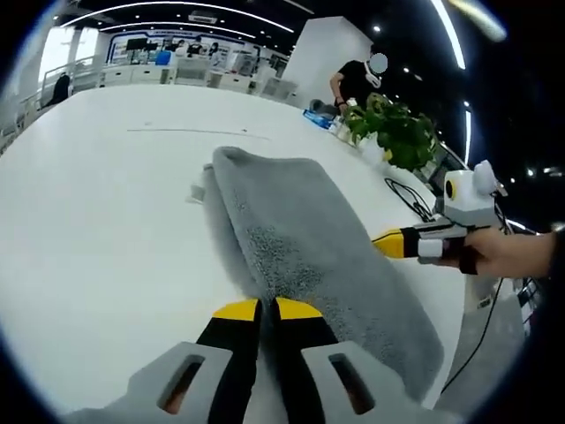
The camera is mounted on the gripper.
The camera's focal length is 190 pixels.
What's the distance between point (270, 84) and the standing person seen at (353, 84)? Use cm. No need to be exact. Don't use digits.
one hundred forty-nine centimetres
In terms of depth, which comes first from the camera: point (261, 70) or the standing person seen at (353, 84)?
the standing person seen at (353, 84)
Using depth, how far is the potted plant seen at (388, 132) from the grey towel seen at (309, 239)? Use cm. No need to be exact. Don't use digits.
fifty-seven centimetres
